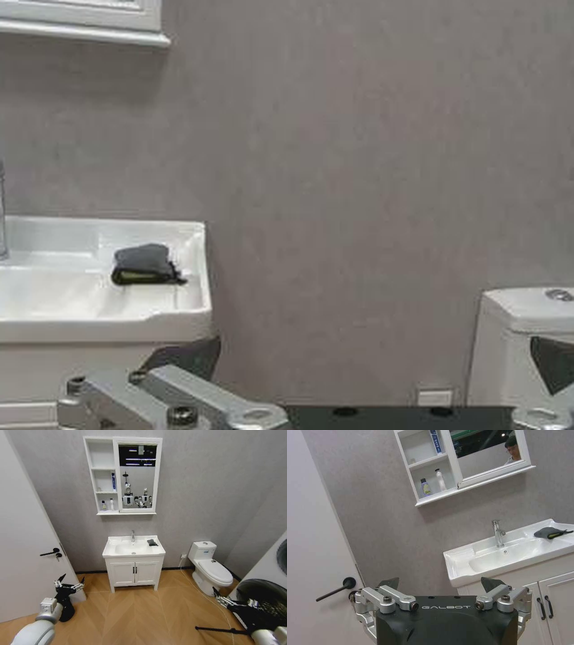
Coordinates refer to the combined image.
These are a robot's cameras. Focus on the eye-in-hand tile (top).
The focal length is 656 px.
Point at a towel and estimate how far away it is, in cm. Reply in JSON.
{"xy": [146, 264], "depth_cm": 99.9}
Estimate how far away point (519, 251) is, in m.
1.290
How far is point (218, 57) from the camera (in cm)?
112.1
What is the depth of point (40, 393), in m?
0.925
